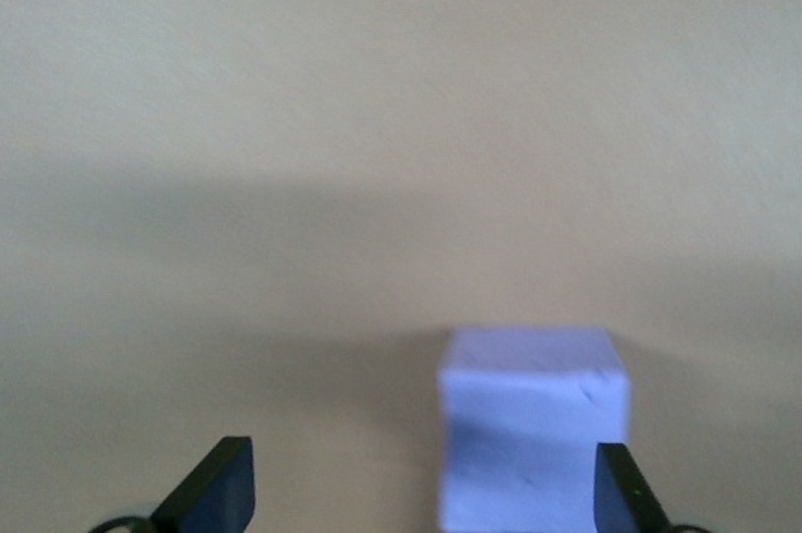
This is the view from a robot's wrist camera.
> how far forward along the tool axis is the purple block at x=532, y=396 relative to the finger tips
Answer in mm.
25 mm forward.
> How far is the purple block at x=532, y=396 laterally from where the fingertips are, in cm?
Around 3 cm to the right.
